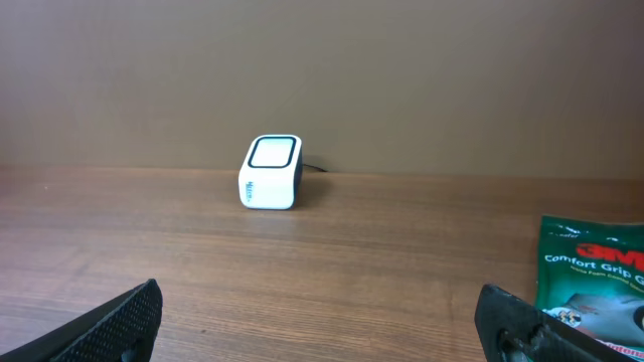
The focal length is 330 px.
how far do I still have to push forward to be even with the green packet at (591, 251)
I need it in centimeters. That'd be 22.9 cm.
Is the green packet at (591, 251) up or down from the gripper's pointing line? It's down.
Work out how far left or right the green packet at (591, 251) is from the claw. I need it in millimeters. I'd say 306 mm right.
